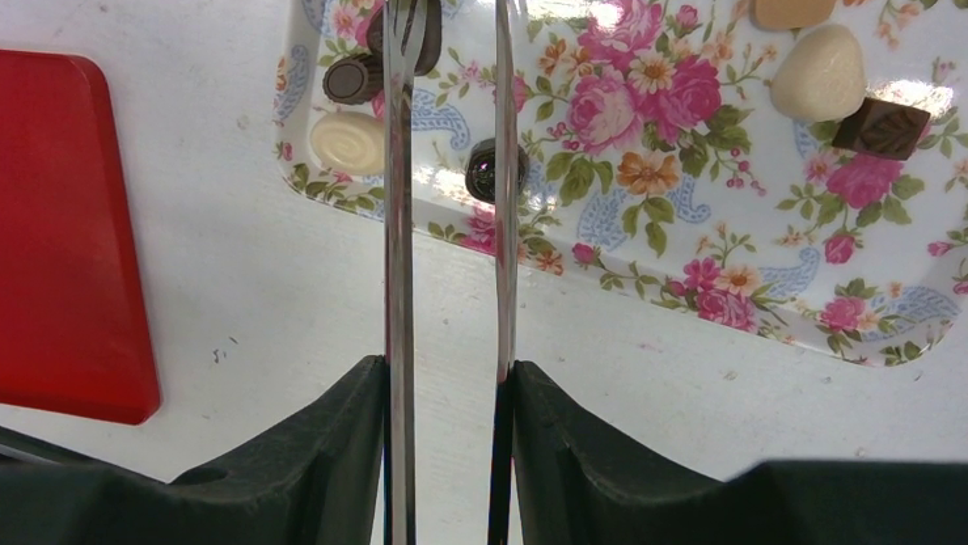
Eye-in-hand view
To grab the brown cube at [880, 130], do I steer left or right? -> For the brown cube at [880, 130], it's right.
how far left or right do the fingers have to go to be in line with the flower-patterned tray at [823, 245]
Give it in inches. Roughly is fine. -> 6 inches to the right to line up with the flower-patterned tray at [823, 245].
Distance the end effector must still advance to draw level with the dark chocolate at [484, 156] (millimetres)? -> 113 millimetres or so.
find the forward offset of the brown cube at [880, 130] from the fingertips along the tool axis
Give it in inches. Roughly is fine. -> It's 4 inches.
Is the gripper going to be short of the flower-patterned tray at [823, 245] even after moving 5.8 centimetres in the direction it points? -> yes
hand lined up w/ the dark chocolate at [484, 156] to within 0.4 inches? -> no
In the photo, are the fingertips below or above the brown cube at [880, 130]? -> In the photo, the fingertips are below the brown cube at [880, 130].
